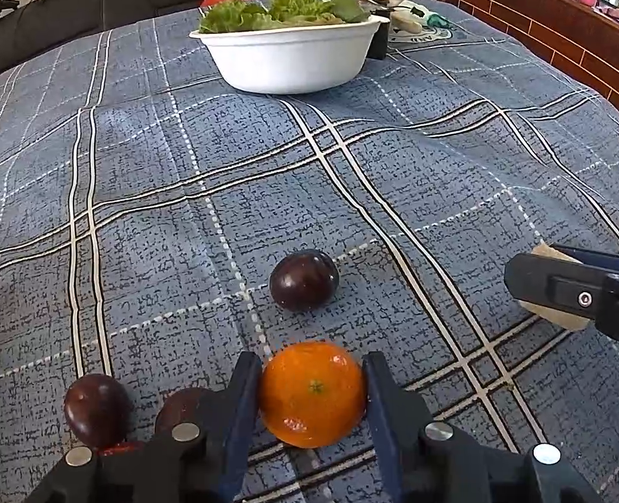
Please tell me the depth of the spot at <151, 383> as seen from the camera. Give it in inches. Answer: That's 5.1 in.
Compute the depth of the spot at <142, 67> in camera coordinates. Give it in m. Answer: Depth: 0.334 m.
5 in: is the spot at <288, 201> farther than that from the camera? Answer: Yep.
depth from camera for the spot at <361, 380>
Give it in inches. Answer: I'd say 4.3 in.
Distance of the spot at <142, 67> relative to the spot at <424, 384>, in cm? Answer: Looks like 39.8 cm.
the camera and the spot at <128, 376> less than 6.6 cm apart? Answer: Nope.
